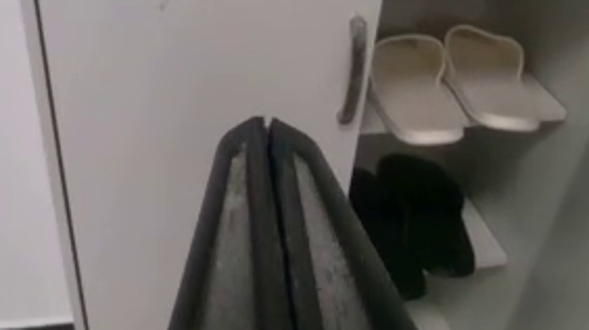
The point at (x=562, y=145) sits 720 millimetres from the camera.
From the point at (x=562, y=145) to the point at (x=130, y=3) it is 470 millimetres.
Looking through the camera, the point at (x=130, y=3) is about 446 millimetres away.
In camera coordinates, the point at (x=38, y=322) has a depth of 990 millimetres.
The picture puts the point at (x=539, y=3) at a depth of 744 millimetres.
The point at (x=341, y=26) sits 504 millimetres from the camera.
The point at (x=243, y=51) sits 493 millimetres from the camera.
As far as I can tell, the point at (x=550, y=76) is 735 millimetres from the camera.
